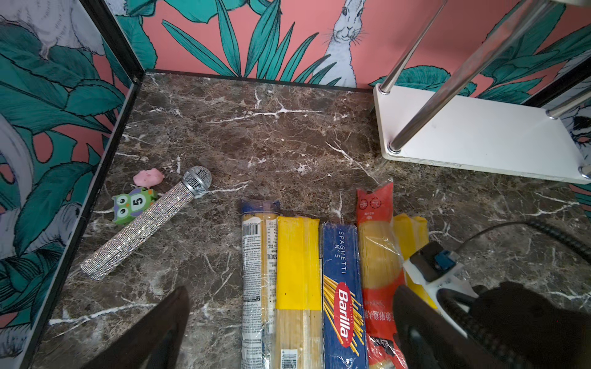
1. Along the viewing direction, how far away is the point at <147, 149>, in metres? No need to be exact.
Around 0.45 m
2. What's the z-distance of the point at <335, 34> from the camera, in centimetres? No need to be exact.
Around 50 cm
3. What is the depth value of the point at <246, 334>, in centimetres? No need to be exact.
Around 31 cm
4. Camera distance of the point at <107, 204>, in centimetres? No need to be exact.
Around 39 cm
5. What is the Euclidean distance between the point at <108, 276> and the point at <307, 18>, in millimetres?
Around 614 mm
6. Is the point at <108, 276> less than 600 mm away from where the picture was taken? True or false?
True
